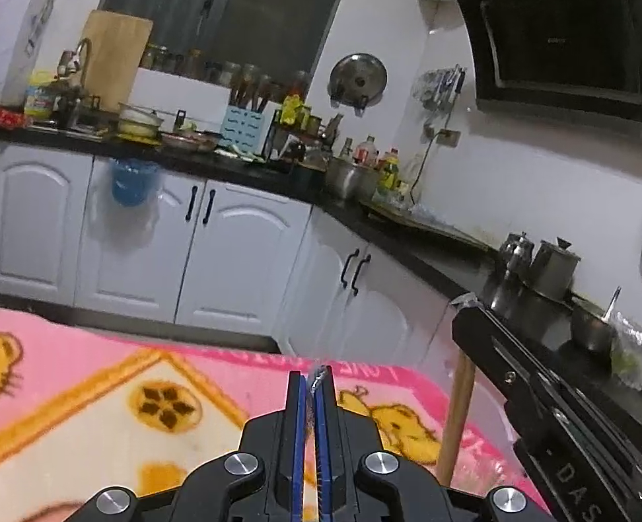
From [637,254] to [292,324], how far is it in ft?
3.98

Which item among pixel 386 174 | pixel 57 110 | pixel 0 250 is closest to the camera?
pixel 0 250

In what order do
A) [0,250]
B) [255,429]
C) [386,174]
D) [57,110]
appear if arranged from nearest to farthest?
[255,429]
[0,250]
[57,110]
[386,174]

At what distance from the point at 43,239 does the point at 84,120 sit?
23.59 inches

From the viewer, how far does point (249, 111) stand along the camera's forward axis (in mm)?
1840

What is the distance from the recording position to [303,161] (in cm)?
187.1

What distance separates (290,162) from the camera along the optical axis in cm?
181.7

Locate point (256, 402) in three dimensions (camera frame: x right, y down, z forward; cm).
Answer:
(-8.3, 18.3, 50.4)

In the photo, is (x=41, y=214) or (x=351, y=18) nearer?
(x=41, y=214)

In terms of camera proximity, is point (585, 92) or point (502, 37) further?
point (502, 37)

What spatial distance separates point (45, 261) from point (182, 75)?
3.453 feet

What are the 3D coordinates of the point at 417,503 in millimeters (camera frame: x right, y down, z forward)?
(18, 44, 63)

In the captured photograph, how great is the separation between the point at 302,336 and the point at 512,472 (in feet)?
3.32

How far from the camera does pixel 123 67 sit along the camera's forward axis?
153.4 cm

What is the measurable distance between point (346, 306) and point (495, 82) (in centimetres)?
103.9

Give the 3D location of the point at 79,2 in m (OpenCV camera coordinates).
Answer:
(-1.084, -1.221, 1.354)

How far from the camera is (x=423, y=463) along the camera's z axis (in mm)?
477

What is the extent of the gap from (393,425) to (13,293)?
4.738 ft

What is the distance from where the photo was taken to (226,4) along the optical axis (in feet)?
5.67

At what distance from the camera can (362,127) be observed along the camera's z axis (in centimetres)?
204.6

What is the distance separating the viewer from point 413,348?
903 mm

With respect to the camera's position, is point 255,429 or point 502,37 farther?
point 502,37

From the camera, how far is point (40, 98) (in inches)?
53.18
